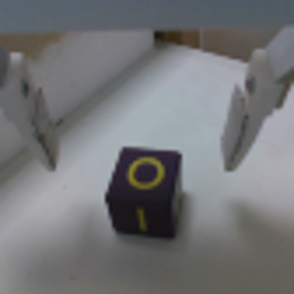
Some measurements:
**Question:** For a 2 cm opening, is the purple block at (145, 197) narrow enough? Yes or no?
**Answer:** No

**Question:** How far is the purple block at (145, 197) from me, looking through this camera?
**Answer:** I'd say 17.1 cm.

